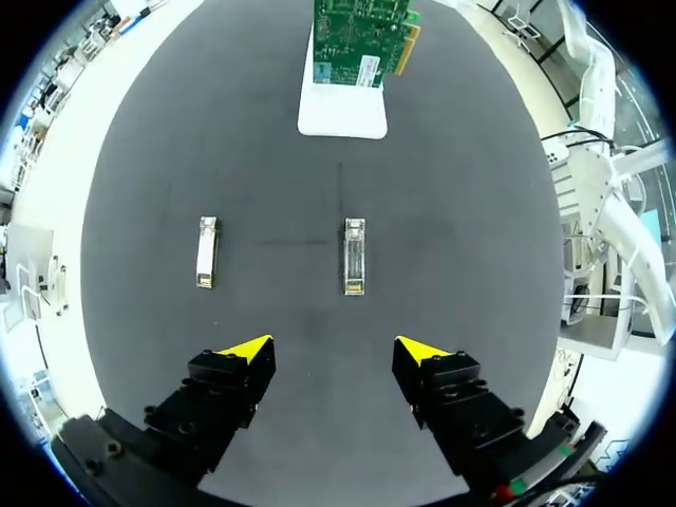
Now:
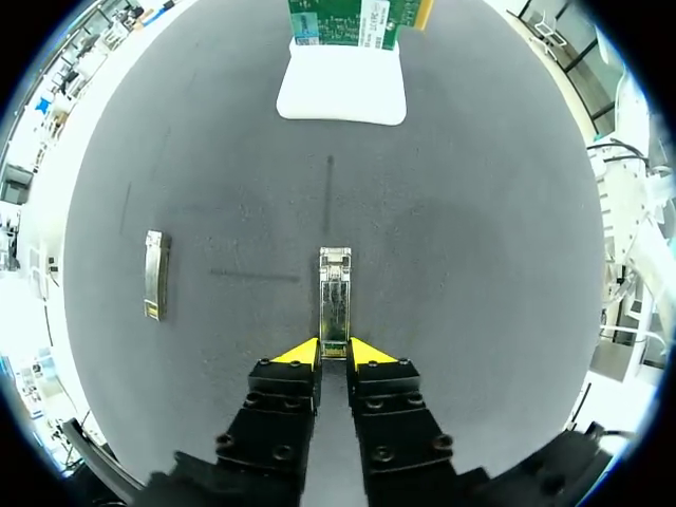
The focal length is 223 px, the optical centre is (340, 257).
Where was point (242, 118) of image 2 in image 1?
[270, 132]
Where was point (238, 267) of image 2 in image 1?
[280, 238]
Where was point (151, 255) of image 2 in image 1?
[205, 235]
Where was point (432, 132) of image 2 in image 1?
[406, 141]
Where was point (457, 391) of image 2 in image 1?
[443, 322]
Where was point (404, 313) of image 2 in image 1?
[396, 261]
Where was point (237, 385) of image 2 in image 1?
[279, 331]
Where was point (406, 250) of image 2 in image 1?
[393, 220]
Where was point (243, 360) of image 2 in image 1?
[285, 308]
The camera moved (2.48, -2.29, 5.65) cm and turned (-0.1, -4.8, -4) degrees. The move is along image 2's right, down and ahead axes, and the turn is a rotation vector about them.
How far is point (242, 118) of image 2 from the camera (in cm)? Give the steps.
Same point in image 1: (270, 132)
Lens distortion: too large to triangulate
Estimated depth ≈ 11.6 cm
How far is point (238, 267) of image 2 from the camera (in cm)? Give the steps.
Same point in image 1: (280, 238)
Lens distortion: too large to triangulate
Estimated depth ≈ 11.1 cm
